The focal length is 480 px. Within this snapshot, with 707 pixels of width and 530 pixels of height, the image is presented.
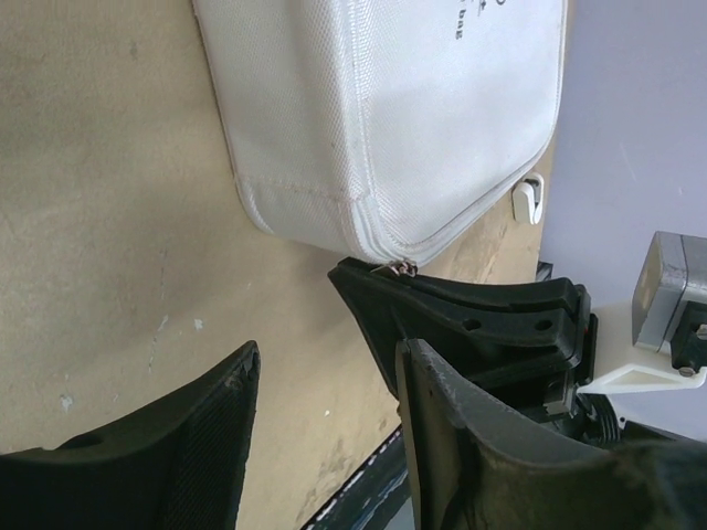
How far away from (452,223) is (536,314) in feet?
0.254

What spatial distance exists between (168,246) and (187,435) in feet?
0.556

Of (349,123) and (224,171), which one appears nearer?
(349,123)

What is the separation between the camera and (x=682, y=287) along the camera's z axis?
17.6 cm

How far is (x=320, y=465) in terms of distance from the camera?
397 millimetres

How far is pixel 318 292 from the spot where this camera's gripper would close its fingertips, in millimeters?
190

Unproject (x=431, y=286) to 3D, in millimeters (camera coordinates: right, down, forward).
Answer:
(41, 11, 246)

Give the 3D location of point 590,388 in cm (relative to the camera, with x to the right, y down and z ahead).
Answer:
(10.3, 5.3, 20.2)

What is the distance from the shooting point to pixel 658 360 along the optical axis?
0.190 metres

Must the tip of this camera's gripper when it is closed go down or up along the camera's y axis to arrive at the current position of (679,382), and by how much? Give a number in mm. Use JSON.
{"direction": "down", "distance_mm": 21}

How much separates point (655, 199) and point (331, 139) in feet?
2.204

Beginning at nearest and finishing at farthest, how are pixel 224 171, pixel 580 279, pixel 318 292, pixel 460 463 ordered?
pixel 460 463 → pixel 224 171 → pixel 318 292 → pixel 580 279

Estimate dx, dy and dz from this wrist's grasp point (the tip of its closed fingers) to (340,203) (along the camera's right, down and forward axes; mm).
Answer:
(-1, -53, 59)

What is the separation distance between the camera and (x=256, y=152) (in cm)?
22.3

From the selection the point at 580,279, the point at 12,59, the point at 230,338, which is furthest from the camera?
the point at 580,279

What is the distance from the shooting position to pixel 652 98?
647mm

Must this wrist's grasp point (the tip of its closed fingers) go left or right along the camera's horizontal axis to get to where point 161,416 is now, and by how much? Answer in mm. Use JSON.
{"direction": "left", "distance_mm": 31}

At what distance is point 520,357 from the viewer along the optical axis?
212 millimetres

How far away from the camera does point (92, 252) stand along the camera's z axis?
0.672 ft

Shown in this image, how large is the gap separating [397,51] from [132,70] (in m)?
0.112

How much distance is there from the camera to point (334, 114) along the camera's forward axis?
19.0 cm

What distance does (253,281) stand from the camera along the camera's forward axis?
284mm

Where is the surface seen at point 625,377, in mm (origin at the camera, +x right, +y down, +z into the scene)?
(115, 47, 195)

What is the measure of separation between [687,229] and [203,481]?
0.786 m

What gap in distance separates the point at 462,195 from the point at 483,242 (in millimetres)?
308

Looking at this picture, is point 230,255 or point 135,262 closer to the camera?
point 135,262

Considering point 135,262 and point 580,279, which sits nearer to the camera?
point 135,262
